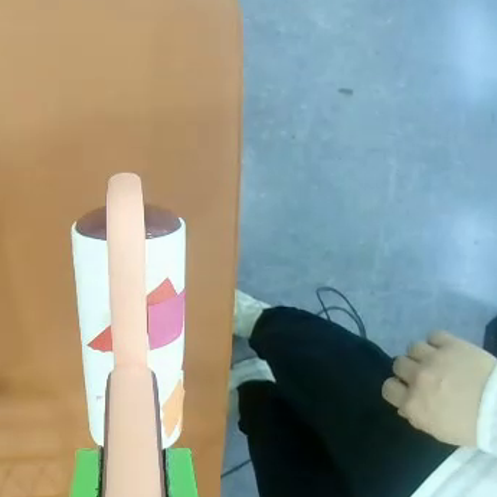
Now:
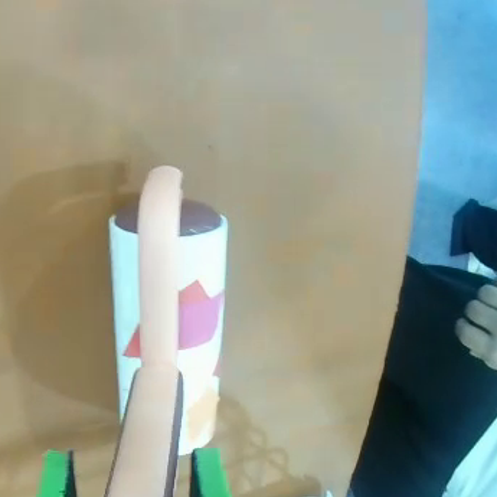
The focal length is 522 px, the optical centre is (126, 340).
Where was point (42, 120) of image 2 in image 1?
out of view
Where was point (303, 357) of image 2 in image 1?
hidden
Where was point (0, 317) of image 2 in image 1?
out of view
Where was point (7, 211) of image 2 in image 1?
out of view
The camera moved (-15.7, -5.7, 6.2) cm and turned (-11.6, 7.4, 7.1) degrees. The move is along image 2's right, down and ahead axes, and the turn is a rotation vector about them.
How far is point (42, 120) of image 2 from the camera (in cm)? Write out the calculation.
Match in image 1: out of view, so can't triangulate
Depth by eye ≈ 17.9 cm
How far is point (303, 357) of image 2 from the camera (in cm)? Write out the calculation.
Match in image 1: hidden, so can't triangulate
Depth by eye ≈ 29.2 cm
